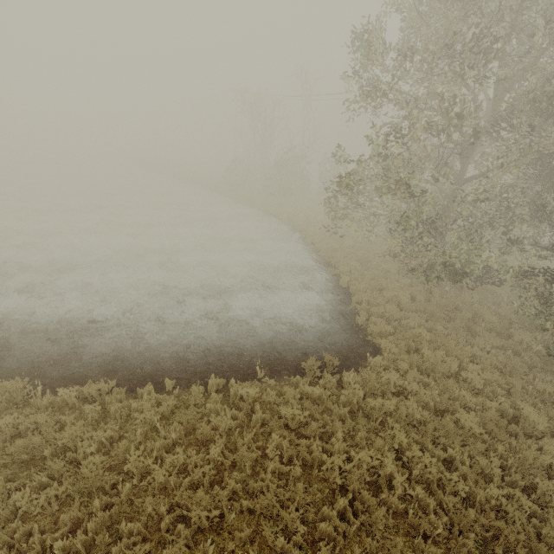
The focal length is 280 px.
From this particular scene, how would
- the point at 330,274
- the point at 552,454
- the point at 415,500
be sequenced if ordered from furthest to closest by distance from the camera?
the point at 330,274
the point at 552,454
the point at 415,500

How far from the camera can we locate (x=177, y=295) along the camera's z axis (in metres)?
11.6

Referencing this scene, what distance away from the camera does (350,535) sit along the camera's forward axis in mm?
4879

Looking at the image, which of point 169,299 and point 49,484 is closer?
point 49,484

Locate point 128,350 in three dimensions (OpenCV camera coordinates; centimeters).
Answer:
(-447, 220, 834)

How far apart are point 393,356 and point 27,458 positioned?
30.3ft

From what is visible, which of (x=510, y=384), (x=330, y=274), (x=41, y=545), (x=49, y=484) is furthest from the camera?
(x=330, y=274)

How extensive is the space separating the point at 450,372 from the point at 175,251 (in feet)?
47.0

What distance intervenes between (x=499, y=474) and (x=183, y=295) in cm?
1091

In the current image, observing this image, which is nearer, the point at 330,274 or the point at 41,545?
the point at 41,545

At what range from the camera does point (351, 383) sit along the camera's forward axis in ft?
24.4

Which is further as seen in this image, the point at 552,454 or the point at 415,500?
the point at 552,454

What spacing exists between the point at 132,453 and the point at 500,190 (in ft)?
51.4

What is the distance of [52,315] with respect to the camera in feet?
31.0

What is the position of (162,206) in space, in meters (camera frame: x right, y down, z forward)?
(-10.50, -6.46, 25.36)

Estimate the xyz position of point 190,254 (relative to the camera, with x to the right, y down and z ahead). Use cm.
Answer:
(-499, -127, 1590)

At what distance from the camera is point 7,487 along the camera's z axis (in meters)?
4.62

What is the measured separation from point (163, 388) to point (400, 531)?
5.89m

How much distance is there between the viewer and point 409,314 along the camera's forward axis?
1137cm

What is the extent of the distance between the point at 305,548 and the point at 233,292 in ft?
29.4

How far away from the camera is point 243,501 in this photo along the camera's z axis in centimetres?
497

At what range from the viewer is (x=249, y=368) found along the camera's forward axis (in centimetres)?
818
